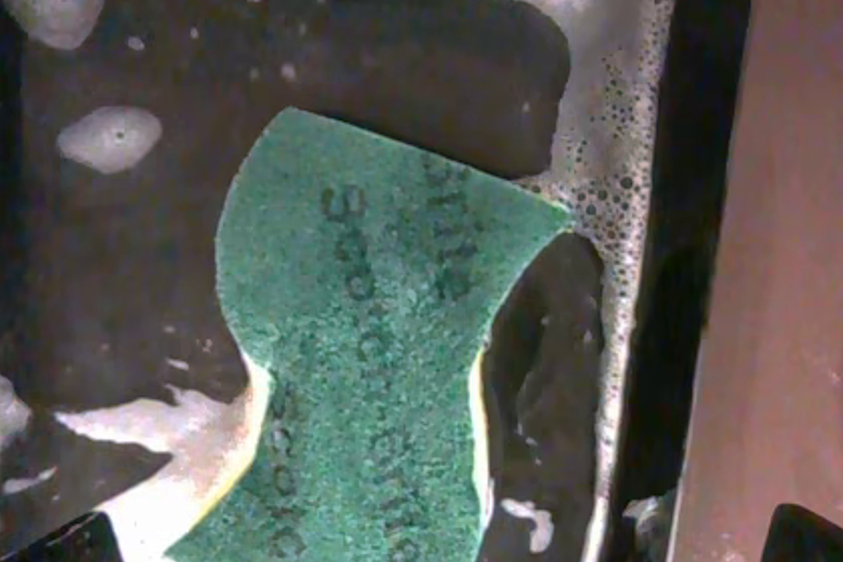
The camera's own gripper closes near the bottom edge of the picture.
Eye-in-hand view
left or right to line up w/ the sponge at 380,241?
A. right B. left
B
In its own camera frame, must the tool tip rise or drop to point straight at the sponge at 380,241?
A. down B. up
B
